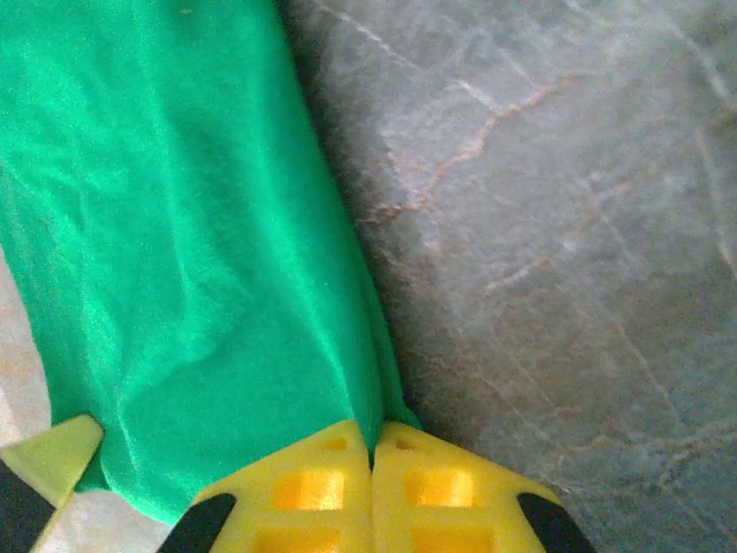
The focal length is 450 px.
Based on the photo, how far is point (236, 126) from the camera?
94 mm

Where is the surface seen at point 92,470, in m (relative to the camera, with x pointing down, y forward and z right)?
(0.101, 0.228, -0.143)

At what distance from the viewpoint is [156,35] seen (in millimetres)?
94

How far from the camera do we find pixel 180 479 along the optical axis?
0.509 feet

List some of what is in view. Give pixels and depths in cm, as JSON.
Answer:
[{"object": "pale yellow wedge", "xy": [52, 455], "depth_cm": 20.8}]

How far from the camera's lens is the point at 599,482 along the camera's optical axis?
0.233ft

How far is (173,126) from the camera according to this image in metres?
0.100

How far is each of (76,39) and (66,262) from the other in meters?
0.099

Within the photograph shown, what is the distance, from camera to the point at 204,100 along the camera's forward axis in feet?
0.315

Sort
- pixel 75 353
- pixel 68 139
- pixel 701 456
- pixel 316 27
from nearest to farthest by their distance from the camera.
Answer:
pixel 701 456 < pixel 316 27 < pixel 68 139 < pixel 75 353

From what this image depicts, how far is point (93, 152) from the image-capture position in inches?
5.63

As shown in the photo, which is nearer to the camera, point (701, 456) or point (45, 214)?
point (701, 456)

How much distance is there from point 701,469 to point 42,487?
0.820 feet

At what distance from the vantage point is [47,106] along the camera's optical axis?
15.3 cm

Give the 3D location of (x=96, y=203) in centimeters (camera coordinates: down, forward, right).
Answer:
(-2.3, 15.1, -9.4)

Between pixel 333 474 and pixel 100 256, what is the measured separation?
134 mm

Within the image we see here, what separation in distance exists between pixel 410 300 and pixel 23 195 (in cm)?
19.9

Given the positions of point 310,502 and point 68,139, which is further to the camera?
point 68,139
